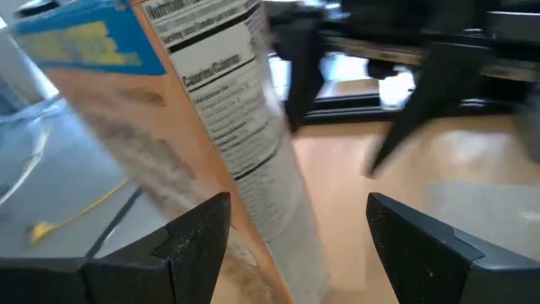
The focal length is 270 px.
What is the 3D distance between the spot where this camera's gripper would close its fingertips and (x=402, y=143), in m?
0.074

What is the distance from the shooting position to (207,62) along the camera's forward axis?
111mm

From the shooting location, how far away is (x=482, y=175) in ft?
1.166

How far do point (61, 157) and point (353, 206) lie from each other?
3.162 m

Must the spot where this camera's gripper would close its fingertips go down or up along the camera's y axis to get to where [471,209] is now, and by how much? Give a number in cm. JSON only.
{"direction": "down", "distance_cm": 4.6}

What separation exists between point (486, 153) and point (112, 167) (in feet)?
8.229

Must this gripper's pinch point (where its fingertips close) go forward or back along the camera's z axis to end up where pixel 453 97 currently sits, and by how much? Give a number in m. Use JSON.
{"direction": "forward", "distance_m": 0.036}

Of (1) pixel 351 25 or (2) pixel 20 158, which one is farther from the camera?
(2) pixel 20 158

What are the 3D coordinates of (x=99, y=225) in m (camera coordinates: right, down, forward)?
(-1.120, 0.456, 1.756)

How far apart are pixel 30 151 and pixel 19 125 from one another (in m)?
1.104

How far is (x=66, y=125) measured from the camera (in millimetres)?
3263

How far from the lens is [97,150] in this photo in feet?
8.483

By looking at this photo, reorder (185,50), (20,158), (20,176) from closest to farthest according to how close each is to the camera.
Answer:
(185,50) → (20,176) → (20,158)

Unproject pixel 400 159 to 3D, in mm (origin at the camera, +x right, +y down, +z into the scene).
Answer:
(194, 7, 413)

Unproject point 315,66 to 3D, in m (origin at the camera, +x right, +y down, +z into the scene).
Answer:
(0.028, -0.057, 0.178)

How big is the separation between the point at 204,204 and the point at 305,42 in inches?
4.94

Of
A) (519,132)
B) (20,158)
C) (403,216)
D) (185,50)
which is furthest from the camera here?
(20,158)

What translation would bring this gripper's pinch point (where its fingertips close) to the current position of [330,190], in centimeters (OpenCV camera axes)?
(7.4, 3.3, 29.0)

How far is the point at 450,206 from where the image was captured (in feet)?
1.091

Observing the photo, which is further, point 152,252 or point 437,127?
point 437,127

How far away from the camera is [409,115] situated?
142 mm

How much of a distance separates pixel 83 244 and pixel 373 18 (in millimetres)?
2023

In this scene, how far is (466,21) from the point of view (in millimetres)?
129

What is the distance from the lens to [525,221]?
0.976 ft

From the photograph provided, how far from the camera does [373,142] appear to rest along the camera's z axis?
45.6 centimetres

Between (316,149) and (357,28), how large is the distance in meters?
0.311

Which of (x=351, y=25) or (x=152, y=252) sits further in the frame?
(x=351, y=25)
